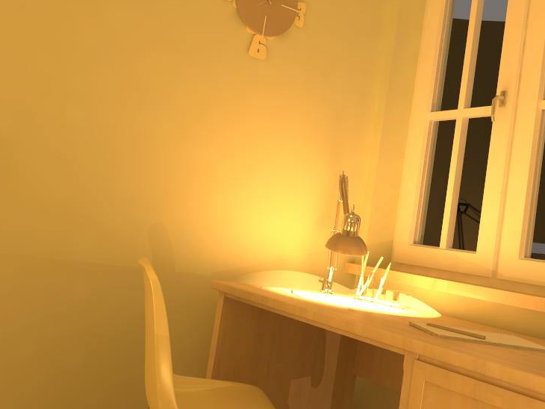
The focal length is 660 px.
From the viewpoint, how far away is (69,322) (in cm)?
212

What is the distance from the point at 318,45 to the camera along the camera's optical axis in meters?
2.61

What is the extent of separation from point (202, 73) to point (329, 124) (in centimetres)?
59

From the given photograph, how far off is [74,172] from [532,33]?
1.64 meters

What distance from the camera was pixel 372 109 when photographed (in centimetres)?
276

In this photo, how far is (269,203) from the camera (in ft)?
8.23

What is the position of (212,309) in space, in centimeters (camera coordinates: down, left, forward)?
(38, 22, 240)

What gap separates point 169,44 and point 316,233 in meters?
0.93

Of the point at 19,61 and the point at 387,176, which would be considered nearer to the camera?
the point at 19,61

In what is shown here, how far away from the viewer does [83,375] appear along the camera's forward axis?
216 centimetres

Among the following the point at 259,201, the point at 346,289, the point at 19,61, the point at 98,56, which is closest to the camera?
the point at 19,61

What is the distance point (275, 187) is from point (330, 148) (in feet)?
0.99

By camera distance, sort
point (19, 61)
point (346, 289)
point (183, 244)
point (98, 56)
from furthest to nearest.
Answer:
1. point (346, 289)
2. point (183, 244)
3. point (98, 56)
4. point (19, 61)

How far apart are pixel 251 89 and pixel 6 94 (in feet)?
2.84

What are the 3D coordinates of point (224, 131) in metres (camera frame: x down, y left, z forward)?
(-0.26, 0.17, 2.40)

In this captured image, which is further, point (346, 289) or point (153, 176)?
point (346, 289)

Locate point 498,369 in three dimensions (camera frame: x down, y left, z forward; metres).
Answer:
(0.31, -0.43, 1.27)

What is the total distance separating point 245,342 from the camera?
228cm

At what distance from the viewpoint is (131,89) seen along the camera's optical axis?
220 centimetres

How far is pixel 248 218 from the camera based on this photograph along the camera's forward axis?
2463 mm

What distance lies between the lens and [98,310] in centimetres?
217

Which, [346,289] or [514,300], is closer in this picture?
[514,300]

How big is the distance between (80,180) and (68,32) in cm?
47
